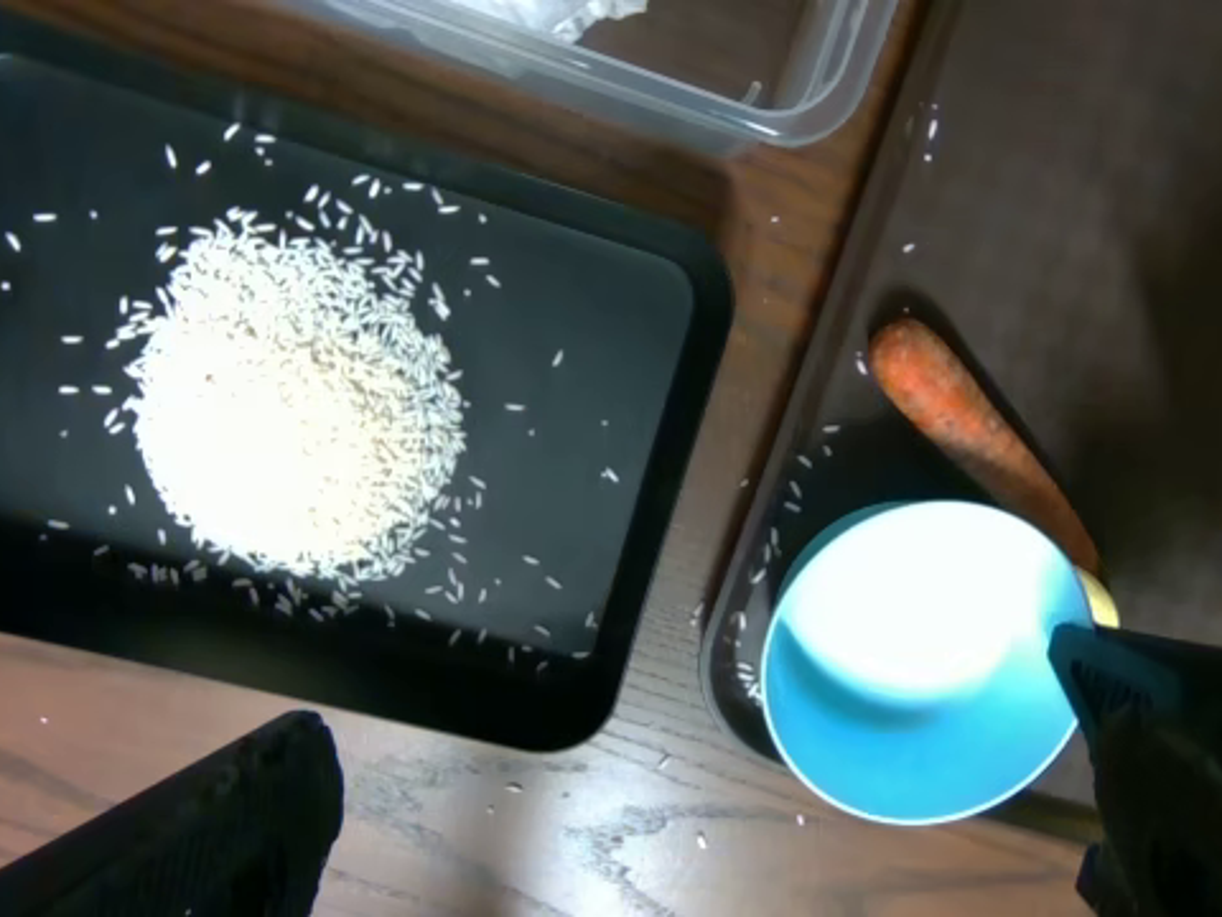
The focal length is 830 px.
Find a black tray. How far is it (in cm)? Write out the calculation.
Location: (612, 296)
Edges: (162, 664), (330, 119)
Size in pixels = √((330 − 162)² + (664 − 119)²) = 570 px
Physical size ≈ 19.7 cm
Distance = focal length × physical size / size in pixels = 830 × 19.7 / 570 = 28.7 cm
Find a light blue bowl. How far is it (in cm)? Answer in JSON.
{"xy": [917, 711], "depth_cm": 32.5}
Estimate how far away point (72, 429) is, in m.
0.290
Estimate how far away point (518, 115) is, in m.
0.286
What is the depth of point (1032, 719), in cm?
30.7
